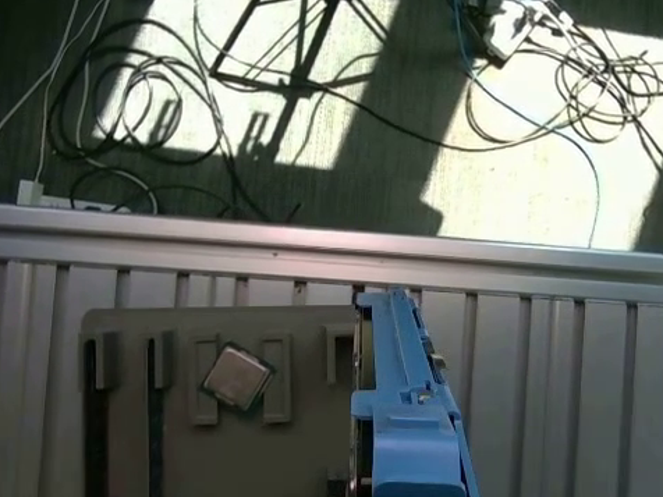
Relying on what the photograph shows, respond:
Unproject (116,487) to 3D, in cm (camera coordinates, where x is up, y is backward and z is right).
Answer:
(-15.5, -35.4, -13.9)

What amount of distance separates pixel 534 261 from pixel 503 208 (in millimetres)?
891

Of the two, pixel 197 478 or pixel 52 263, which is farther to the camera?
pixel 52 263

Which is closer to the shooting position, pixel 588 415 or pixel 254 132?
pixel 588 415

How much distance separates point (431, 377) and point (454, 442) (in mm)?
28

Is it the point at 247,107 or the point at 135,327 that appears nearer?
the point at 135,327

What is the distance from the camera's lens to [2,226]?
38.4 centimetres

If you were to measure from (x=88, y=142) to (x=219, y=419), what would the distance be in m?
1.046

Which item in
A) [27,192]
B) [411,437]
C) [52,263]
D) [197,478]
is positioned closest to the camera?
[411,437]

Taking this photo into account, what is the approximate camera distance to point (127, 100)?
1252 millimetres

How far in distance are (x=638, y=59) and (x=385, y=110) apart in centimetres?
60.5

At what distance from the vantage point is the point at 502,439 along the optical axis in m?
0.370

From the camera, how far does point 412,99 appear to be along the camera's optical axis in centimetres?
125.5

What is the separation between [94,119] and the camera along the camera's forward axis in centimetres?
124.8

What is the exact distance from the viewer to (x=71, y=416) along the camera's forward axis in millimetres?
371

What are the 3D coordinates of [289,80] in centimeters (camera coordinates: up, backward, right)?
(37.0, -125.6, -9.1)

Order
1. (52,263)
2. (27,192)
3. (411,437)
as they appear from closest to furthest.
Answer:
(411,437), (52,263), (27,192)

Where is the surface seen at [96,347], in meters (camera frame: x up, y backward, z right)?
(-0.061, -0.346, -0.144)

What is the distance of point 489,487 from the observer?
36.7 cm

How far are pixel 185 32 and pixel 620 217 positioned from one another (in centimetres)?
106.2

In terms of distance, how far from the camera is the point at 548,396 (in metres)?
0.374

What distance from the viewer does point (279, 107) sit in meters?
1.251

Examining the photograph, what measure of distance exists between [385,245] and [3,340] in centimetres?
26.3
